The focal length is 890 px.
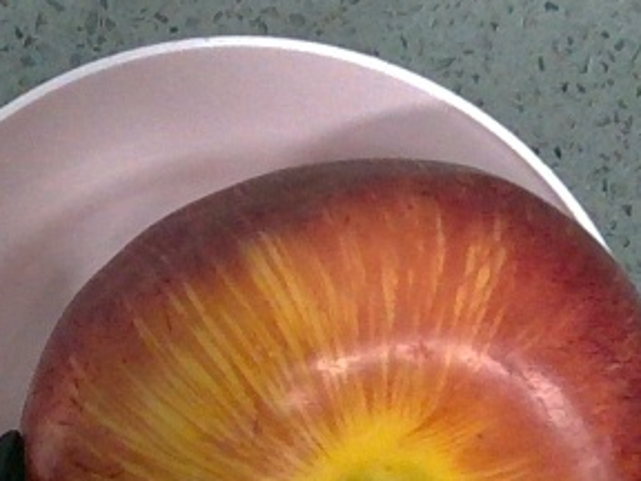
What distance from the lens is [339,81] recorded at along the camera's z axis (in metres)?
0.133

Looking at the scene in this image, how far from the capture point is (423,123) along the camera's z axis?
0.135m

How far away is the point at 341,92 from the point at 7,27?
0.242 feet

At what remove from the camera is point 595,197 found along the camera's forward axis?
188mm

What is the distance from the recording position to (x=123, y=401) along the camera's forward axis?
83 millimetres

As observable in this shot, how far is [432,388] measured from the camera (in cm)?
8.3

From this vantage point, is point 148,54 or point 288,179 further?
point 148,54

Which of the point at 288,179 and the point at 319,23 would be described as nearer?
the point at 288,179

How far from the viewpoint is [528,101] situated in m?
0.189

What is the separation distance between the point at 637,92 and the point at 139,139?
0.113 m

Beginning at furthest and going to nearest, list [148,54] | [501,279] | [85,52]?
[85,52] > [148,54] > [501,279]

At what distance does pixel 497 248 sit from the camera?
0.087m

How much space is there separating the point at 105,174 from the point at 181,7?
53mm

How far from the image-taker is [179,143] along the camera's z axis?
140mm

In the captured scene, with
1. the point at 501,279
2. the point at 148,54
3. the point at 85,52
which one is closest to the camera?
the point at 501,279

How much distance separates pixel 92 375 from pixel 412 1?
12.7 cm

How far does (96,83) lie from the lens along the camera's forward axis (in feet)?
0.409

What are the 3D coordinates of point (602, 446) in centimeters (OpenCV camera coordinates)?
(2.7, 2.0, 8.5)

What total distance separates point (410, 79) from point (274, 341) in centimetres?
6.0

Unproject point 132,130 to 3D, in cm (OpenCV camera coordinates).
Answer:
(-2.9, -1.7, 13.4)

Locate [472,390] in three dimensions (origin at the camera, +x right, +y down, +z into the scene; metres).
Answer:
(0.014, 0.014, 0.083)

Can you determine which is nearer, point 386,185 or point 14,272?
point 386,185

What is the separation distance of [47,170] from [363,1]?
0.083m
